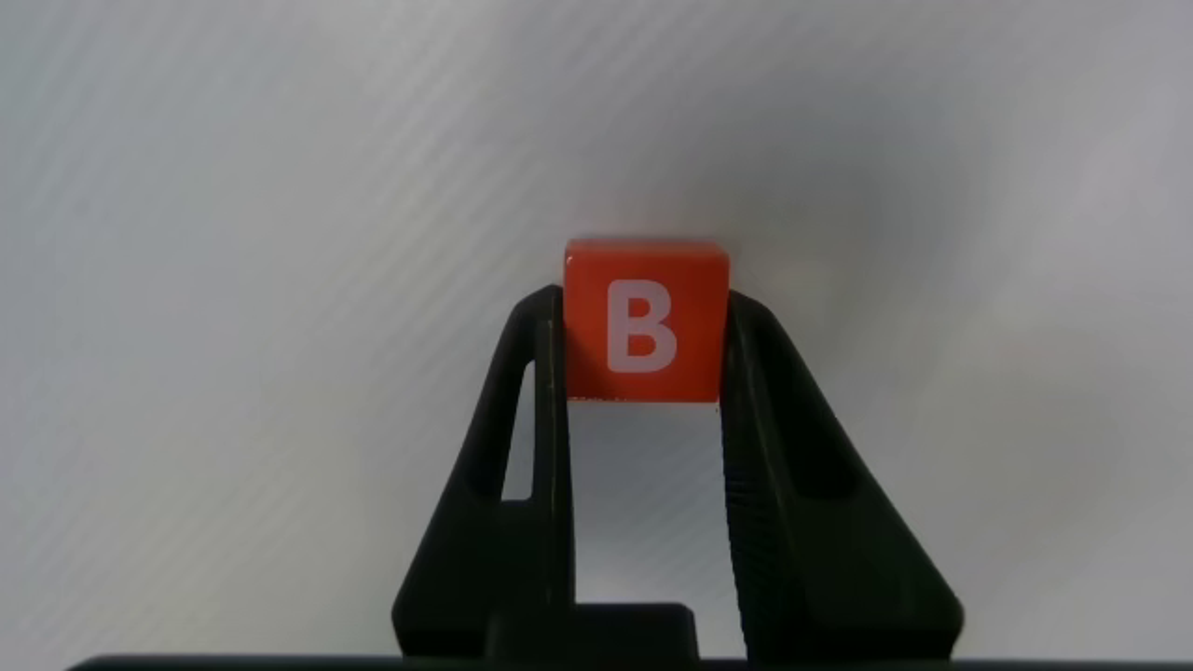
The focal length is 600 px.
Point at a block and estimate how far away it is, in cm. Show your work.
Pixel: (644, 286)
Edges: (565, 318), (723, 322)
Apparent size = √((723 − 565)² + (322 − 318)²) = 158 px
Real size ≈ 3.0 cm
Distance from the camera = focal length × real size ÷ apparent size = 600 × 3.0 ÷ 158 = 11.4 cm
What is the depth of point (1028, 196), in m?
0.123
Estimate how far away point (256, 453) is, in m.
0.144
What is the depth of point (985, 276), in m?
0.129
